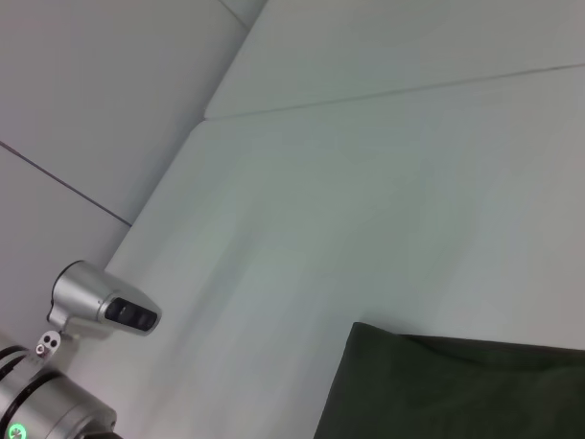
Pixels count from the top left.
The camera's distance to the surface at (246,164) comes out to 28.6 inches.
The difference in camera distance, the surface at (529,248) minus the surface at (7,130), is -15.7 inches.
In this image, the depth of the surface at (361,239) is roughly 19.7 inches.
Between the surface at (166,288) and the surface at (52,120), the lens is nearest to the surface at (166,288).
